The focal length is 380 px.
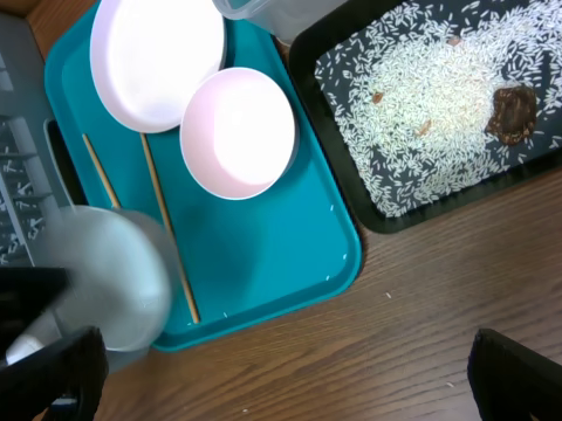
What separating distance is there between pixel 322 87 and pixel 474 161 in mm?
150

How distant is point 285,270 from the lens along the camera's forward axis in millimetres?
391

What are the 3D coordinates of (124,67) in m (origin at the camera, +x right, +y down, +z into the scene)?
(-0.183, -0.168, 0.445)

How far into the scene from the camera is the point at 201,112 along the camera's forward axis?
1.214 ft

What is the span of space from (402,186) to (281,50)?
17.4cm

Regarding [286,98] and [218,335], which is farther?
[218,335]

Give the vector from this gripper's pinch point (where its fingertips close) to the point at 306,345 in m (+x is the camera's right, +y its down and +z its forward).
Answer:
(0.025, 0.106, 0.300)

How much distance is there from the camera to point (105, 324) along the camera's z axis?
0.31 meters

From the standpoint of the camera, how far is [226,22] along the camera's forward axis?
390 millimetres

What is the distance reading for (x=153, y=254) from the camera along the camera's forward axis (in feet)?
1.05

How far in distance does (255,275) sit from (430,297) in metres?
0.17

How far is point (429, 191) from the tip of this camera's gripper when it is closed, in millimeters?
270

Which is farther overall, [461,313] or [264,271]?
[264,271]

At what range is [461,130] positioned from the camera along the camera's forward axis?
1.021 feet

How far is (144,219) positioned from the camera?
0.34 meters

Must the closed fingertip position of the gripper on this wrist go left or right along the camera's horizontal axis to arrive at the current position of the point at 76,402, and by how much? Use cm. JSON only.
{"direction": "left", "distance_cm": 4.6}

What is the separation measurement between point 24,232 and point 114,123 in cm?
15.9

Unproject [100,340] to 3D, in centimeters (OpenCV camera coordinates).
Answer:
(-4.4, 3.2, 9.3)

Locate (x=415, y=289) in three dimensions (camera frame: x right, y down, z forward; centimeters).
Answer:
(12.2, 7.2, 34.3)

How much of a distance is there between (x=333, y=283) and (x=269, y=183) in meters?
0.11

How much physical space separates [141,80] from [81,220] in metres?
0.20

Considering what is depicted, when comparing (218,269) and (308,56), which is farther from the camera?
(218,269)

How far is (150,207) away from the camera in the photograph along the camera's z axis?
0.45m

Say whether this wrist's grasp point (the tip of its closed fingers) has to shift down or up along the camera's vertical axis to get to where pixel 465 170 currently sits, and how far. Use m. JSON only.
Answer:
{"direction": "up", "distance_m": 0.068}

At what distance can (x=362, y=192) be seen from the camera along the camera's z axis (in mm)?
351

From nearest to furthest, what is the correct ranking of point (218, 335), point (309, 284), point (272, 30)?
point (272, 30), point (309, 284), point (218, 335)

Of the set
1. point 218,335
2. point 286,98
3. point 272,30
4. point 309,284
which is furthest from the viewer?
point 218,335
